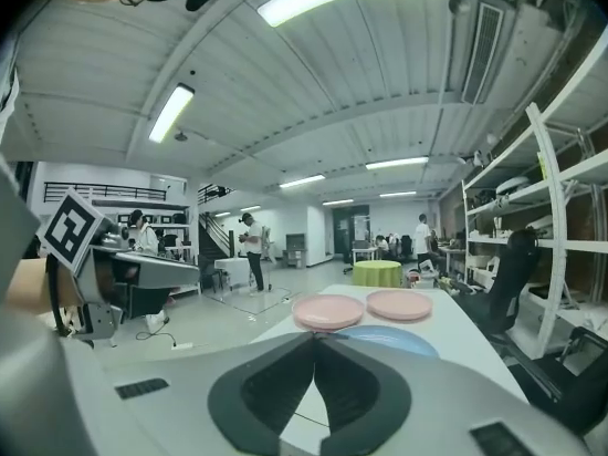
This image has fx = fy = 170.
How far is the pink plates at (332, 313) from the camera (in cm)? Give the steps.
True size ≈ 24.4 cm
Endpoints: (293, 313), (363, 313)
Size in pixels = 363 - 293 = 70 px
Distance = focal length × true size / size in pixels = 170 × 24.4 / 70 = 59.3 cm
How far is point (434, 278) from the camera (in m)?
2.123
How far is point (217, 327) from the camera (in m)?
1.856
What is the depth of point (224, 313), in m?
2.261
